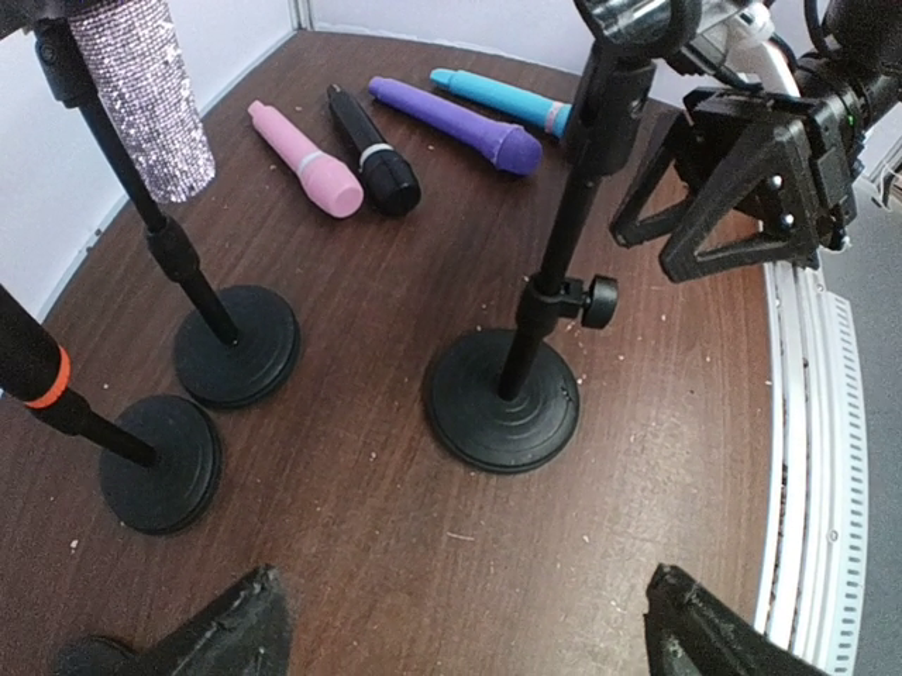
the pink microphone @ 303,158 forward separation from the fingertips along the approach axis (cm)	39.3
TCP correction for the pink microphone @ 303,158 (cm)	left by 16.0; up by 8.7
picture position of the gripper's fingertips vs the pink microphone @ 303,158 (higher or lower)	lower
